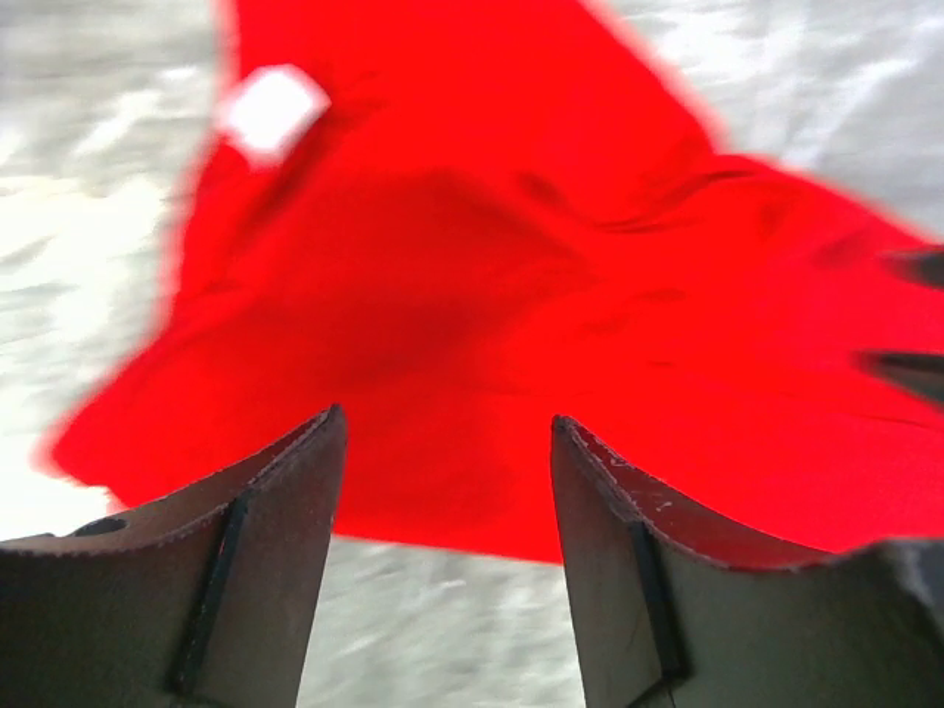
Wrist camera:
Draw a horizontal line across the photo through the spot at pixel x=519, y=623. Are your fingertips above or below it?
In the photo, the fingertips are above the spot at pixel x=519, y=623.
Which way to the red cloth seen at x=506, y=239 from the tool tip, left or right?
Right, I think.
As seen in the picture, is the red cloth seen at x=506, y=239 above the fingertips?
Yes.
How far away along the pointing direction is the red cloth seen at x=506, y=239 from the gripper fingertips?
10.4 cm along the approach axis.
